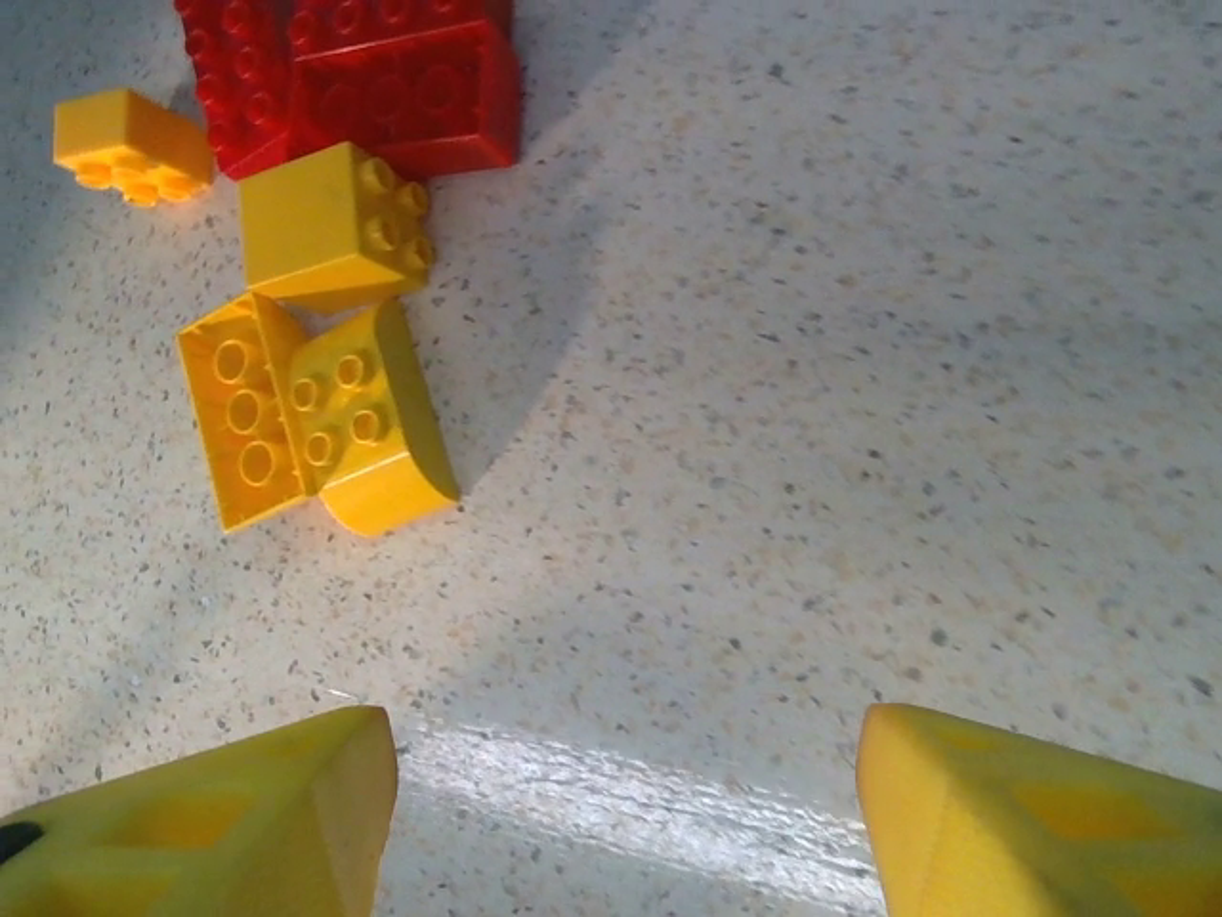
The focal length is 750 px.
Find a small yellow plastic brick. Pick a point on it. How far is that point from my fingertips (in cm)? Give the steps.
Where the fingertips would meet: at (625, 743), depth: about 9.3 cm
Small yellow plastic brick: at (121, 142), depth: about 22.3 cm
Ahead = object depth - fingertip depth = 22.3 - 9.3 = 13.0 cm
Right of the fingertips: about -15.0 cm
Down from the fingertips: about -13.2 cm
Distance = sqrt(ahead^2 + right^2 + down^2) = sqrt(13.0^2 + (-15.0)^2 + (-13.2)^2) = 23.8 cm
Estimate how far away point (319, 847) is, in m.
0.071
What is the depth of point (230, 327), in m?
0.220
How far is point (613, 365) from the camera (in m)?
0.199
